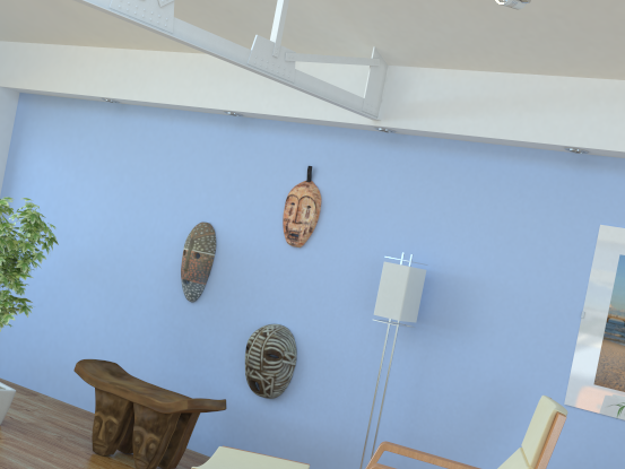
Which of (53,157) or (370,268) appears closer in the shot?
(370,268)

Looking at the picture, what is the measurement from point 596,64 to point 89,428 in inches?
156

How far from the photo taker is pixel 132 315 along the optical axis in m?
7.03

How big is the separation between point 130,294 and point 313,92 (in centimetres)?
250

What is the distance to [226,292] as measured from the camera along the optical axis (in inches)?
257

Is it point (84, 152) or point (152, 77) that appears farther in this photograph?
point (84, 152)

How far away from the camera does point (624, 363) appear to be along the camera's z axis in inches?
192

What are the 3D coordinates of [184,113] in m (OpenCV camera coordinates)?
(-0.87, -0.82, 6.97)

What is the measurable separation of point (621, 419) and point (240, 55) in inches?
101

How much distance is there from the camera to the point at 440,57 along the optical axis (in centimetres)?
541

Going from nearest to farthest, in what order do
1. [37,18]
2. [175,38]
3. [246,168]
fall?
1. [175,38]
2. [246,168]
3. [37,18]

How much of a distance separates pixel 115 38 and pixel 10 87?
1284 millimetres

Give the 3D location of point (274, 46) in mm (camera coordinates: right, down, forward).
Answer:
(-185, -916, 4972)

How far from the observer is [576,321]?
505 centimetres

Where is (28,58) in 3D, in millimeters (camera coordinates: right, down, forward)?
(-2129, -1323, 7770)

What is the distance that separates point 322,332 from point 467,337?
38.9 inches

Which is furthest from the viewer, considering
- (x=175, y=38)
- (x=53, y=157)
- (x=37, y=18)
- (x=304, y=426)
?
(x=53, y=157)

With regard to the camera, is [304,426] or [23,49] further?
[23,49]

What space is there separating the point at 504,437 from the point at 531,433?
2.46 feet

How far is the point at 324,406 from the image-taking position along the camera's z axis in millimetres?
5947

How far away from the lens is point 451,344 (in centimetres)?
548

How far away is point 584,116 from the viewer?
4.96 m

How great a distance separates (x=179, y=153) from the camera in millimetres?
6958
